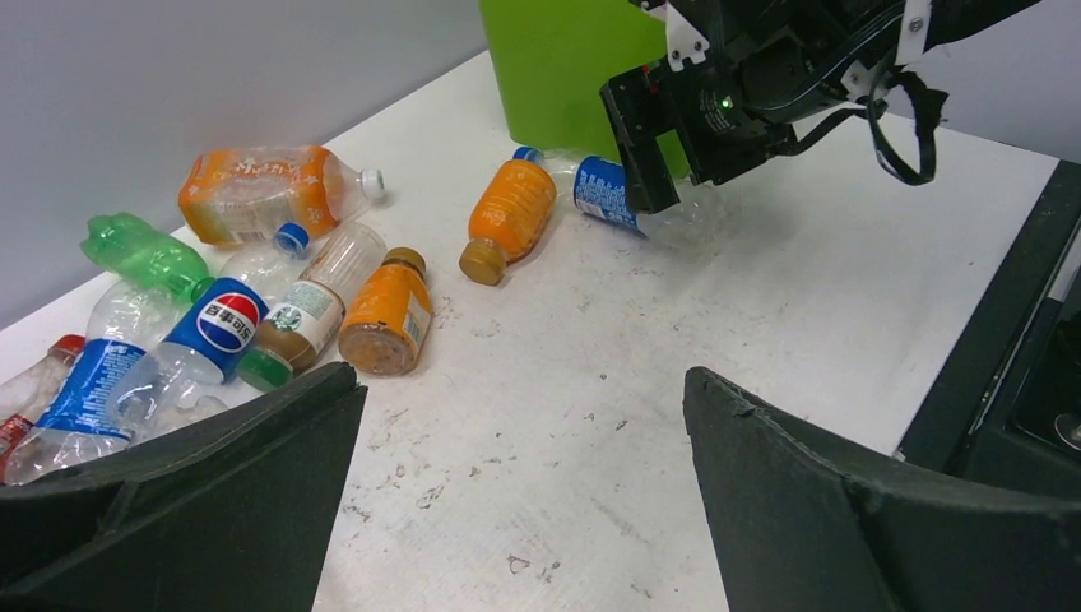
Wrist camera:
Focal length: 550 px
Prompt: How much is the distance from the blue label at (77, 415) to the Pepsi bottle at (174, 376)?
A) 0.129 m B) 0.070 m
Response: B

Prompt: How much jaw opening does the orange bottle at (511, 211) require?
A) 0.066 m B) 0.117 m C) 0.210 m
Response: A

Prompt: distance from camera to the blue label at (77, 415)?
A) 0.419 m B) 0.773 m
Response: A

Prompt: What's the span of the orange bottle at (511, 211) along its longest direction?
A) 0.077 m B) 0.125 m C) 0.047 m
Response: B

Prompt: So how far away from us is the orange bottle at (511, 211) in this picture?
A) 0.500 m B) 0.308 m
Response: A

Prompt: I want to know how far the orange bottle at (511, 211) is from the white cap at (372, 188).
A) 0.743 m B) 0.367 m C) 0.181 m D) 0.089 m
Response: C

